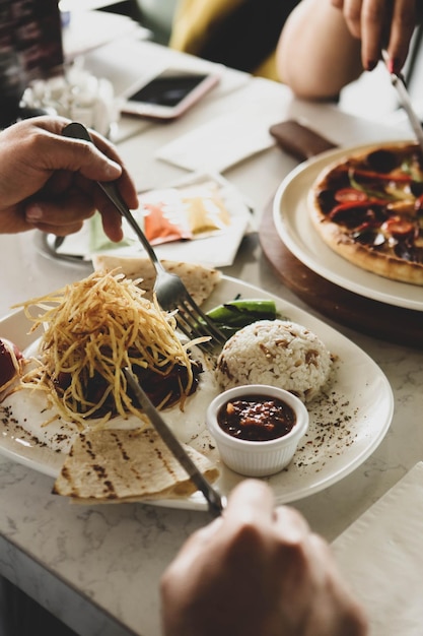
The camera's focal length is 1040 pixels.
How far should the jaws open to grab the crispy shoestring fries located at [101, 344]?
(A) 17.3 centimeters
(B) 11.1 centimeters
(B) 11.1 centimeters
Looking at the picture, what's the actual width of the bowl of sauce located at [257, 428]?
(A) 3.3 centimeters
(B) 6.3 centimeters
(B) 6.3 centimeters
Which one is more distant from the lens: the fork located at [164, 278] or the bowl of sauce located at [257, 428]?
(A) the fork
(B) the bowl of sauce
(A) the fork
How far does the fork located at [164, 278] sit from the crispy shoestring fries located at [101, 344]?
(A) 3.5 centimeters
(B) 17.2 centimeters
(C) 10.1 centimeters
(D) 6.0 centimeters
(C) 10.1 centimeters
